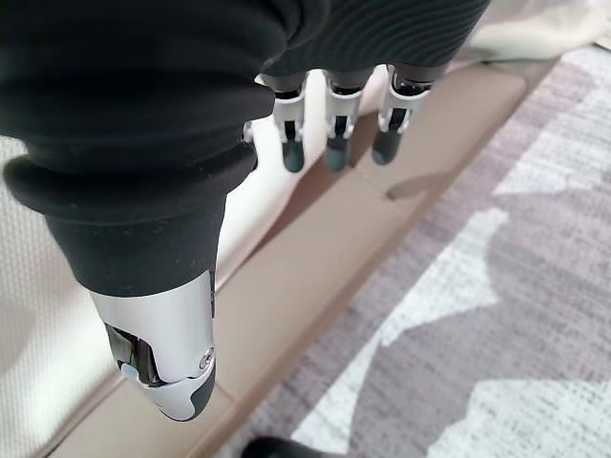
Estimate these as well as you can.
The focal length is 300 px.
pixel [294, 92] vs pixel [258, 248] farther	pixel [258, 248]
pixel [434, 327] vs pixel [189, 406] farther	pixel [434, 327]
pixel [254, 296] vs pixel [475, 377] farther	pixel [475, 377]
pixel [311, 234] depth value	24.7 cm
pixel [254, 296] distance from pixel [258, 248]	3.8 cm
